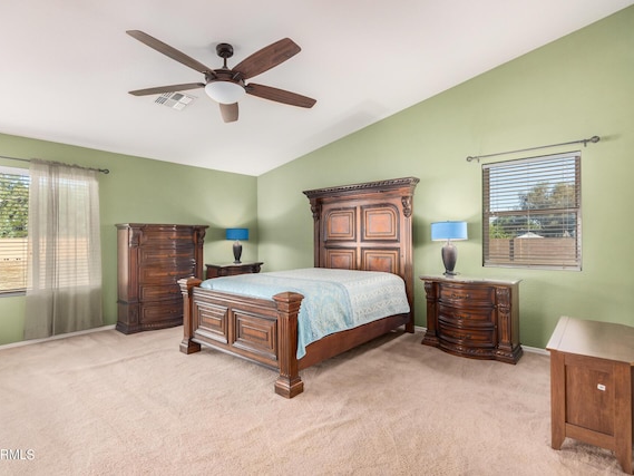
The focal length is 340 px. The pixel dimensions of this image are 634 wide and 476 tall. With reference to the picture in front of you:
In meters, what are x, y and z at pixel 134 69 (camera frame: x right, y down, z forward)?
(-1.68, -1.54, 3.08)

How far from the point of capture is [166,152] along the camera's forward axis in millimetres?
5137

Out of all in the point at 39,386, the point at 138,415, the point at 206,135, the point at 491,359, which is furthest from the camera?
the point at 206,135

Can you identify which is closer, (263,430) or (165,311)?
(263,430)

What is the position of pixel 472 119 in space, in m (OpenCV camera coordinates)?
(1.90, -1.44, 4.15)

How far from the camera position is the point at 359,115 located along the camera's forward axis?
15.6ft

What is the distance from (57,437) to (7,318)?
2746 millimetres

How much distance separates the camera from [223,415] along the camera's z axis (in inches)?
96.4

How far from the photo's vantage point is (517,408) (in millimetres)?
2529

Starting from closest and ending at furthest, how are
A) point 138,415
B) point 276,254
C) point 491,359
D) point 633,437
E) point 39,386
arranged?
point 633,437, point 138,415, point 39,386, point 491,359, point 276,254

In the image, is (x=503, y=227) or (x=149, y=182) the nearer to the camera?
(x=503, y=227)

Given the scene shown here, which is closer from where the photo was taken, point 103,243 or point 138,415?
point 138,415

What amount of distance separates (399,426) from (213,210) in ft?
15.9

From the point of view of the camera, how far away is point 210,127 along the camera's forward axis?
4.50 meters

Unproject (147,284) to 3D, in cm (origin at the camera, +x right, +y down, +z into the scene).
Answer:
(-238, 66, 473)

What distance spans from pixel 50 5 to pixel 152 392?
2986mm

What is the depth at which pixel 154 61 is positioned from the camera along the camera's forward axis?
9.85ft

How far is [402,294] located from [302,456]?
2668mm

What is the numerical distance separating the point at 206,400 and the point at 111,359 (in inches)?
63.8

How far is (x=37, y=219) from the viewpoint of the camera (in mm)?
4112

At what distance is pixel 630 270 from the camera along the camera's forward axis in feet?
10.7

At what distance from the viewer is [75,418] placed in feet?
7.92

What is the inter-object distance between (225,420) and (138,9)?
302cm
